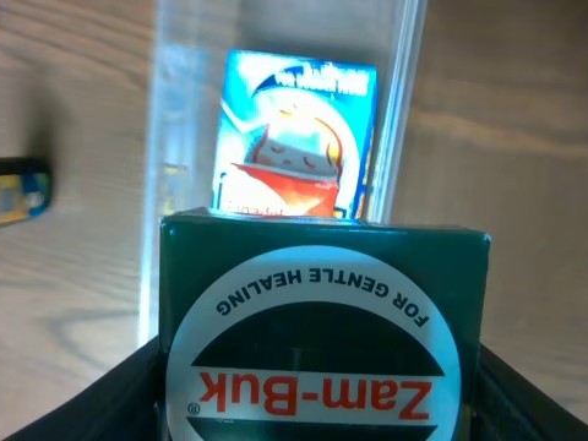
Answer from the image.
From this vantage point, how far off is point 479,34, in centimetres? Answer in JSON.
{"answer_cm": 27.0}
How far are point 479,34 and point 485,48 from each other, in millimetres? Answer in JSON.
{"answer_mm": 10}
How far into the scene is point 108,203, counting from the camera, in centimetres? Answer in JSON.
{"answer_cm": 33.9}
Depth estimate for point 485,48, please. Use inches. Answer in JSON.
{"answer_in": 10.7}
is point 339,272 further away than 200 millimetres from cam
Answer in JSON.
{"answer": false}
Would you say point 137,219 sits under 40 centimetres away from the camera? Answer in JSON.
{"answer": true}
